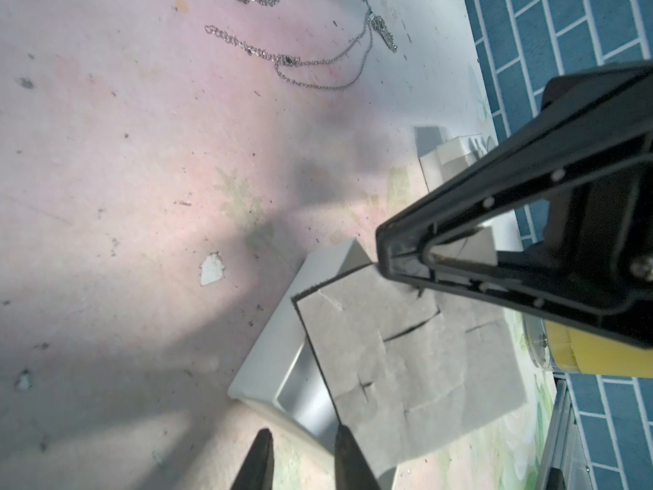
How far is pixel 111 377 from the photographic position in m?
0.078

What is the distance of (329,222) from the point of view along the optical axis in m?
0.162

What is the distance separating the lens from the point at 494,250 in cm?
10.0

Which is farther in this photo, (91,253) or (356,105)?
(356,105)

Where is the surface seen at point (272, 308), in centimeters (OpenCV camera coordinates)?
(-2.4, 2.6, 12.3)

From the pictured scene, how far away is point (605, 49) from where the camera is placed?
1.545 feet

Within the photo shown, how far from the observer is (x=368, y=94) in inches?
8.78

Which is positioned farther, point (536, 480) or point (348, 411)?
point (536, 480)

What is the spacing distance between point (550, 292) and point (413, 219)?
44 millimetres

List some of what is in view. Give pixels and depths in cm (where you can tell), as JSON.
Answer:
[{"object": "floral mat", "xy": [77, 213], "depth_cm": 8.1}, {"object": "white jewelry box", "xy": [275, 360]}]

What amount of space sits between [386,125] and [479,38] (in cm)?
47.0

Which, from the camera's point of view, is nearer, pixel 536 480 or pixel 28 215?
pixel 28 215

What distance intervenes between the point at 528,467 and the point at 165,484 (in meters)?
0.409

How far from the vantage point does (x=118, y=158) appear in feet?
0.304

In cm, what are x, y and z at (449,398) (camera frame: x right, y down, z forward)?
(4.3, 5.2, 10.4)

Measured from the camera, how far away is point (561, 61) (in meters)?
0.502

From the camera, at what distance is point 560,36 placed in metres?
0.497

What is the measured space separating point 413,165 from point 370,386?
0.643 ft
